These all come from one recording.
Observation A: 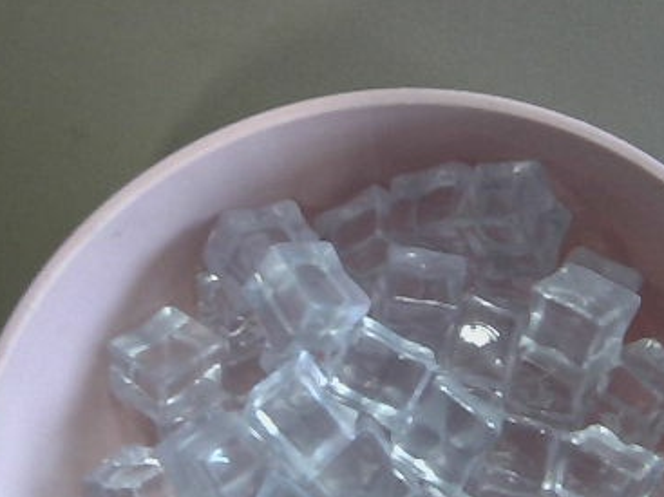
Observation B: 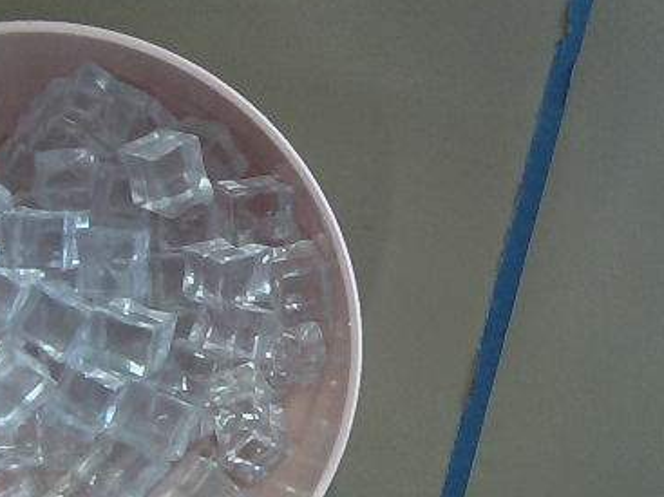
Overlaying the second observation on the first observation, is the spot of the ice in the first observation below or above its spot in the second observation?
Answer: below
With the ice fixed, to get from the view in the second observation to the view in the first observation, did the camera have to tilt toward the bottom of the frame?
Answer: no
